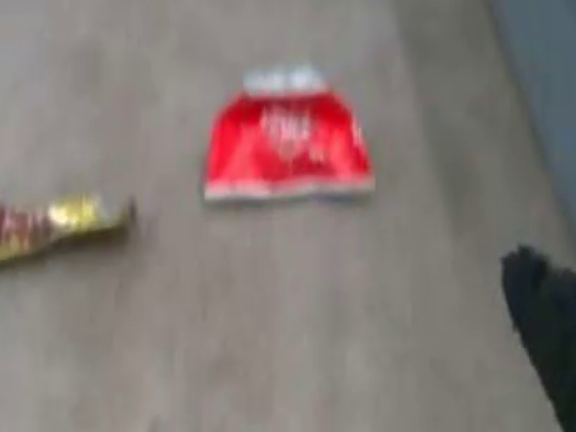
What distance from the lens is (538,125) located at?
2.465 feet

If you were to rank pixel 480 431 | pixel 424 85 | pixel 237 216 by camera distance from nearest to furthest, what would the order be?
pixel 480 431 → pixel 237 216 → pixel 424 85

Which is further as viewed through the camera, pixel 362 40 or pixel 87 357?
pixel 362 40

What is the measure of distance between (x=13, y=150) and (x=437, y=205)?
0.435 m

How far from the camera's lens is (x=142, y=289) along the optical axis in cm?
57.7

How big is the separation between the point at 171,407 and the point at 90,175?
0.239 meters

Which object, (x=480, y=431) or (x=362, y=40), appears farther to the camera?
(x=362, y=40)

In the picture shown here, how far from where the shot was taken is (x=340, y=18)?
2.930 ft

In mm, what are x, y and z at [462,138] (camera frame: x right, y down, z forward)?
(180, -60, 750)

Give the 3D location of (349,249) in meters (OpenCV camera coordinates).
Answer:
(0.054, 0.024, 0.633)

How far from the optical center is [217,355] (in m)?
0.542

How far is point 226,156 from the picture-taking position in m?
0.657

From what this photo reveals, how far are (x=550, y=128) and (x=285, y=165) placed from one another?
0.892 feet

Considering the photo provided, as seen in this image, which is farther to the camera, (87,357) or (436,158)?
(436,158)

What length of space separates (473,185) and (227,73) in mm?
289

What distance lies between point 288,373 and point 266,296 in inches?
2.65

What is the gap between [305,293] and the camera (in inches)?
23.37

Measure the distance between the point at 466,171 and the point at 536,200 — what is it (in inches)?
2.66

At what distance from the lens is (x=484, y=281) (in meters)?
0.623

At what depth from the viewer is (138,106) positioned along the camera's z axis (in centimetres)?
74.1

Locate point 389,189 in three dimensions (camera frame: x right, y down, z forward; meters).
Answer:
(0.097, -0.019, 0.690)

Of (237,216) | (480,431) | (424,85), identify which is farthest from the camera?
(424,85)

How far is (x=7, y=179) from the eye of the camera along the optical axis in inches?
25.54
